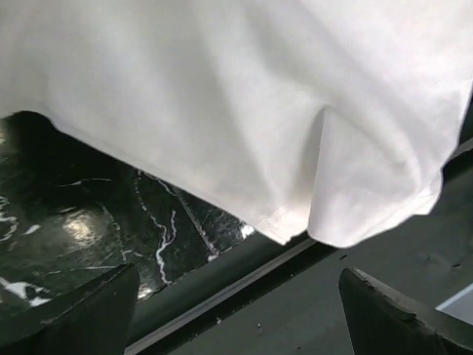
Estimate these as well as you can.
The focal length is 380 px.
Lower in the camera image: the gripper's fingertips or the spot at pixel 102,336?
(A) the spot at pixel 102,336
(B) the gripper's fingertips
A
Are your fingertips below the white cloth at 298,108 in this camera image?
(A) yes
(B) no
A
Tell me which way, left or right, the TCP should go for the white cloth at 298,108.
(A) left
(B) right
B
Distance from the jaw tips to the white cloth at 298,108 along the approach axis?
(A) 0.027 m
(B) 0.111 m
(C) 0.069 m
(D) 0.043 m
C
